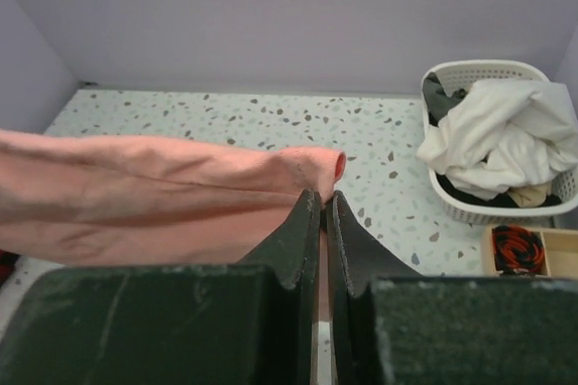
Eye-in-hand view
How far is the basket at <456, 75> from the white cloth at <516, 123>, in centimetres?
My estimate is 21.9 cm.
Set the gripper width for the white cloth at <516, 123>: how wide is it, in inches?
Best guess: 9.5 in.
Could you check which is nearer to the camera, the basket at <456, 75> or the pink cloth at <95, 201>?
The pink cloth is in front.
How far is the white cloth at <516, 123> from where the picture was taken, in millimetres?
Approximately 624 mm.
